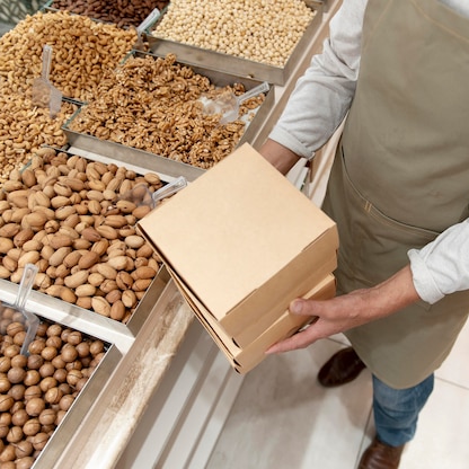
Of the brown shoe located at (341,369) and the shirt cuff located at (423,279), the shallower in depth is the shirt cuff.
Judging by eye, the bin of nuts located at (67,233) is 117.8 centimetres from the camera.
The cardboard box located at (241,246) has a depth from the camera of 90.4 centimetres.
The segment joining the plastic scoop located at (19,310) and the cardboard box located at (241,246) has a length of 43.6 centimetres.
The depth at the plastic scoop located at (19,310) is 111.7 centimetres.
The brown shoe located at (341,369) and the shirt cuff located at (423,279) are 79.7 centimetres apart.
The surface at (184,106) is at a depth of 145.7 centimetres.
